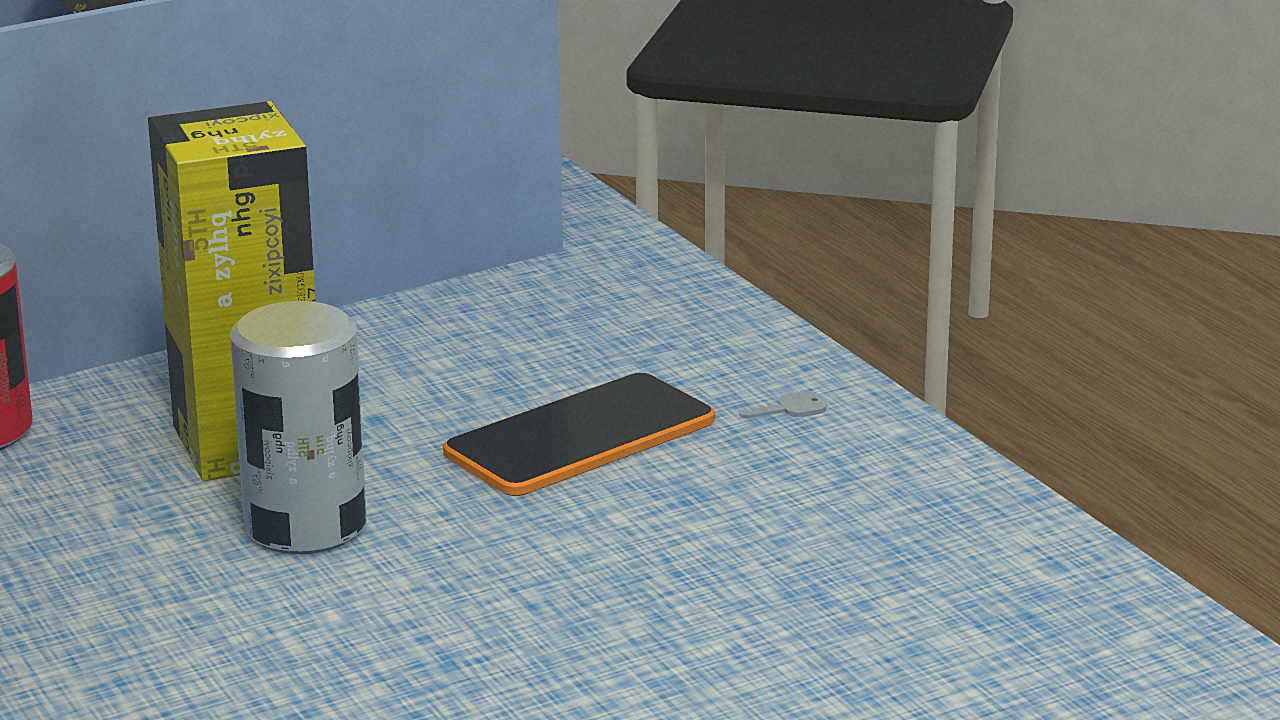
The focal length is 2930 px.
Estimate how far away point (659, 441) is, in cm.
167.3
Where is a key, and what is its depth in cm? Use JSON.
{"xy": [791, 406], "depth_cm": 171.2}
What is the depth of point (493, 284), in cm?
188.1
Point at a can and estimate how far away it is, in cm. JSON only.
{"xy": [299, 426], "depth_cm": 152.6}
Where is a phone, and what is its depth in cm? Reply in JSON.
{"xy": [577, 433], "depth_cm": 167.1}
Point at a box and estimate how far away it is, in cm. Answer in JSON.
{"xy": [224, 254], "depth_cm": 158.6}
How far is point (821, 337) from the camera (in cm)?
180.6
